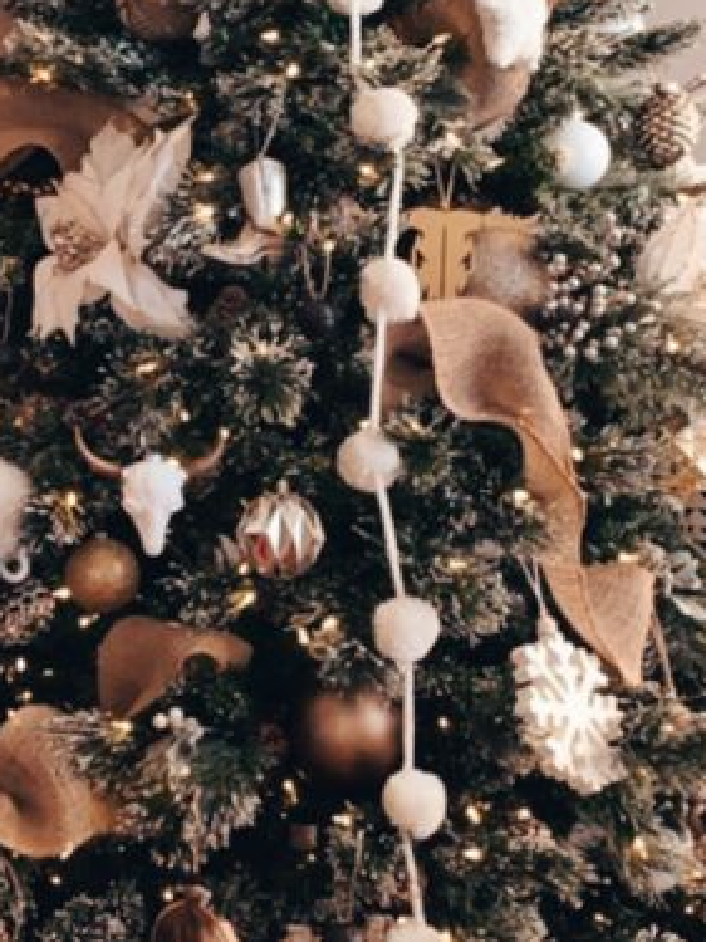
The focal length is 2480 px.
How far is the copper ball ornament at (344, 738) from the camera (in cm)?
204.5
